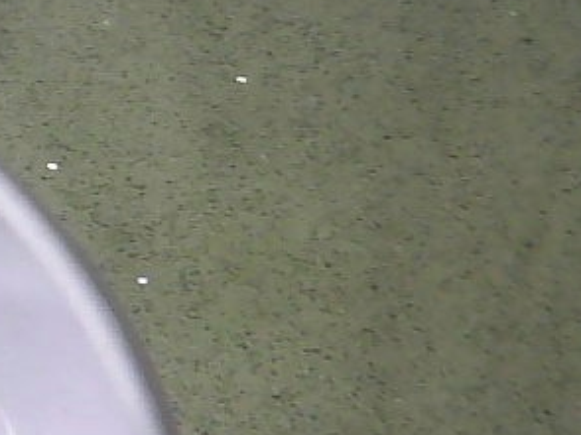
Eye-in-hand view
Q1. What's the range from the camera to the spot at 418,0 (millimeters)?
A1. about 591 millimeters

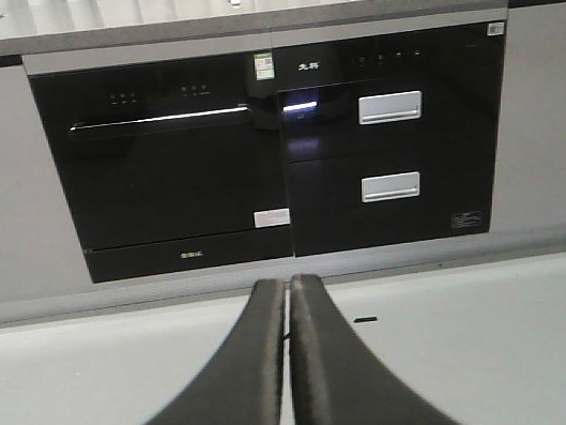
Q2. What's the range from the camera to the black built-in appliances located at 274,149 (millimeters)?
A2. about 1449 millimeters

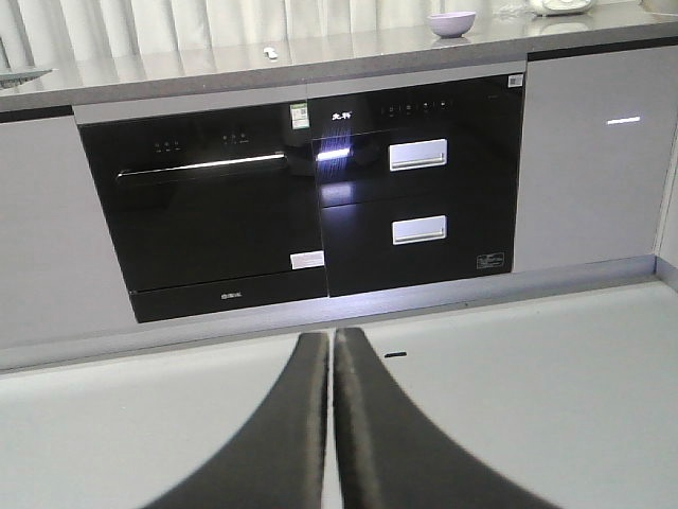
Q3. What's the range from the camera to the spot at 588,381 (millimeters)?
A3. about 1423 millimeters

